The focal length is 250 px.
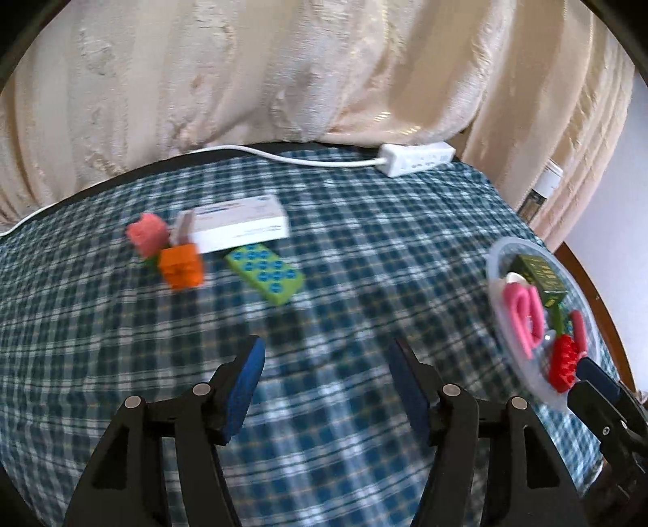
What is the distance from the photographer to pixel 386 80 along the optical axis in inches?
12.17

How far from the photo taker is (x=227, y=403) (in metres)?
0.069

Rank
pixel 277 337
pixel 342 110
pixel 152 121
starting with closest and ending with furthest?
1. pixel 277 337
2. pixel 152 121
3. pixel 342 110

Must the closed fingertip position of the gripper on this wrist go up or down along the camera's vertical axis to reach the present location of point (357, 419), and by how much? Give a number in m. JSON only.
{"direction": "down", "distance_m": 0.060}

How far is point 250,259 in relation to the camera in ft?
0.639

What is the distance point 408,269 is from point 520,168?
46.3 centimetres

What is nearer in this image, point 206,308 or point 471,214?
point 206,308

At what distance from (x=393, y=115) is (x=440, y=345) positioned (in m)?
0.342

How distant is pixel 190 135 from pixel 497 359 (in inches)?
18.51

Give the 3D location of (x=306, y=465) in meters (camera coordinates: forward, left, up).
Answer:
(0.121, 0.012, -0.117)

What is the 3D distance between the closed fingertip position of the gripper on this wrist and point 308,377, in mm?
44

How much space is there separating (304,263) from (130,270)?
170 mm

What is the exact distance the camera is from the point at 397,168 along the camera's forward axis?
0.329 meters

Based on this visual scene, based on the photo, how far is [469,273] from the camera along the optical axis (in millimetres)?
236

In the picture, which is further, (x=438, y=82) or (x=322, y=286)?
(x=438, y=82)

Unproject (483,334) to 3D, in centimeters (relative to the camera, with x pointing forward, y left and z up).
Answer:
(19.3, -14.6, -5.5)

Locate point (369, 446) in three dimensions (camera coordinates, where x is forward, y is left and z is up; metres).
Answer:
(0.132, -0.029, -0.111)

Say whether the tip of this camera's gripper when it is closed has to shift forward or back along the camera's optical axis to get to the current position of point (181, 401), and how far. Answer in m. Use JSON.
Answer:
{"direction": "back", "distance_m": 0.063}

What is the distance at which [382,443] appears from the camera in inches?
5.28

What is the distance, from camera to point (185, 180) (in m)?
0.280

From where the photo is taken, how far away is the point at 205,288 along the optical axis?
0.188m

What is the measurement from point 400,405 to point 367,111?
39.9 centimetres

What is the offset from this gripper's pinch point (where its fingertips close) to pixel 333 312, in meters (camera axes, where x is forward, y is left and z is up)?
(0.061, -0.006, 0.006)

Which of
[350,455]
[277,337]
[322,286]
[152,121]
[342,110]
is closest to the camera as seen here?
[350,455]

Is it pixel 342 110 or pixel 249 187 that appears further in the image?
pixel 342 110

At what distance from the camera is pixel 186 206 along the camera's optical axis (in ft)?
0.801

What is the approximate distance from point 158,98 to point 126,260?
0.751 ft
